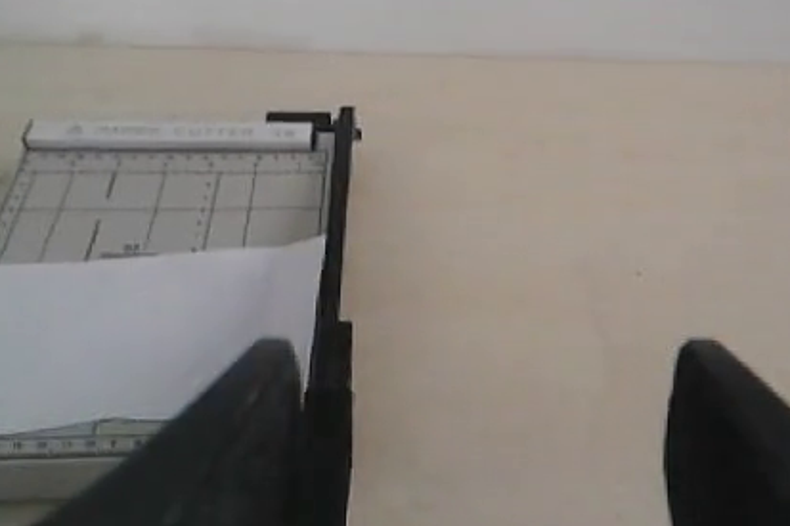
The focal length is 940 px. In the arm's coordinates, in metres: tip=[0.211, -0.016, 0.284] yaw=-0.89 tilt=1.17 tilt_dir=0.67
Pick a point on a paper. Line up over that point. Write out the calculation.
Paper: pixel (41, 345)
Where the gripper would land: below the picture
Error right in the picture ~ -0.196 m
Error up in the picture ~ 0.203 m
Picture right, in the arm's axes = (cos(yaw), sin(yaw)) = (cos(-0.89), sin(-0.89)) = (0.629, -0.777)
Picture up, in the arm's axes = (-sin(yaw), cos(yaw)) = (0.777, 0.629)
Move = error right * picture right + error up * picture up = -0.196 * (0.629, -0.777) + 0.203 * (0.777, 0.629) = (0.034, 0.280) m
Goal = tip + move = (0.211, -0.016) + (0.034, 0.280) = (0.245, 0.264) m
Length of the move = sqrt(0.034**2 + 0.280**2) = 0.282 m
Lined up already (within 0.02 m)? 0.282 >= 0.02, so no
